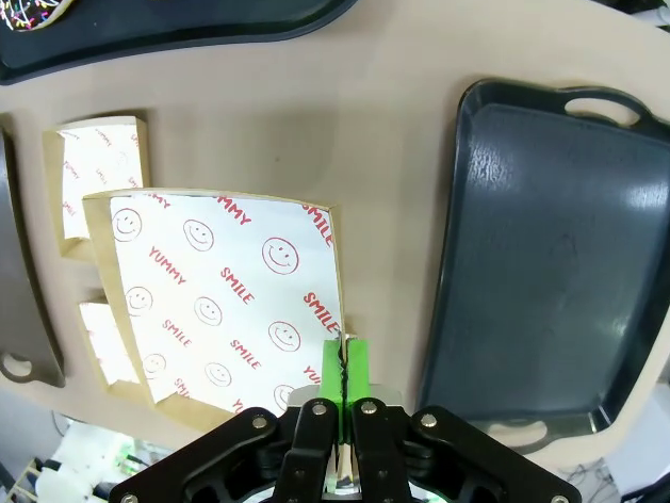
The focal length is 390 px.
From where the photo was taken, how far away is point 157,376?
0.202m

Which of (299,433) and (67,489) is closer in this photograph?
(299,433)

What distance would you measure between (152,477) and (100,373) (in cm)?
45.2

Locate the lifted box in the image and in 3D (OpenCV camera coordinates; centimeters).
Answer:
(209, 284), at (-5.4, 1.4, 16.1)

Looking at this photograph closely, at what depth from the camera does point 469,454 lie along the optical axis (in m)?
0.079

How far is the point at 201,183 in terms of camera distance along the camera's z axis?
0.343m

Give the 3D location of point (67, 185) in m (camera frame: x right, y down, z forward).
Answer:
(-0.297, -0.074, 0.354)

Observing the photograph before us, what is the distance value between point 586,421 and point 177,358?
1.631 feet

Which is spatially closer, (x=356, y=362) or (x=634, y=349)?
(x=356, y=362)

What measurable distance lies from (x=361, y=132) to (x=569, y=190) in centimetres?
19.9

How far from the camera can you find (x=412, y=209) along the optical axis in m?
0.335

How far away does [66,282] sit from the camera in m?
0.403

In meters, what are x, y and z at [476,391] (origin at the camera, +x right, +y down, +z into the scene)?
(0.160, 0.158, 0.398)

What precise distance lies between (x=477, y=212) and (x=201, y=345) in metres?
0.254

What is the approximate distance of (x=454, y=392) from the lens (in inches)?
15.73

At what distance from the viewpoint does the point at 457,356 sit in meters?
0.381

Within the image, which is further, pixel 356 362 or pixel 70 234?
pixel 70 234

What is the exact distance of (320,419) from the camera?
100mm
